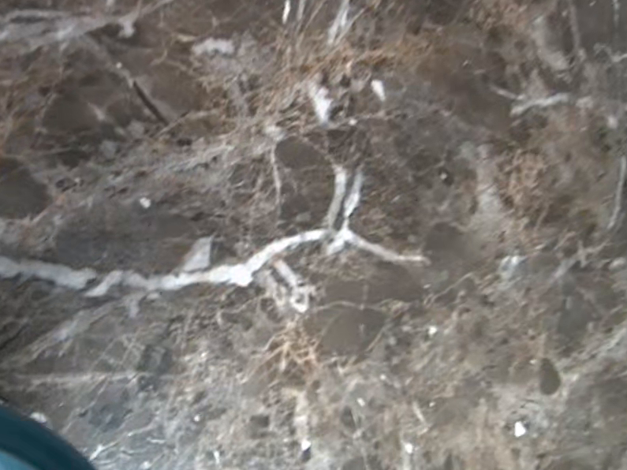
Input: What's the camera's distance to pixel column 50, row 281?
Output: approximately 14.5 cm
Input: Taking depth into account, what's the distance between pixel column 620, row 338 and pixel column 470, row 337?
Output: approximately 11.5 cm
Input: ok so pixel column 470, row 337 and pixel column 620, row 338, which one is further away from the camera in this shot
Output: pixel column 620, row 338
Input: Which one is less deep in the scene, pixel column 395, row 423 or pixel column 607, row 63?
Output: pixel column 395, row 423
Input: the depth at pixel column 396, row 199?
Output: approximately 22.6 cm
Input: At what distance from the camera does pixel column 283, row 214 appear?
Output: approximately 19.3 cm
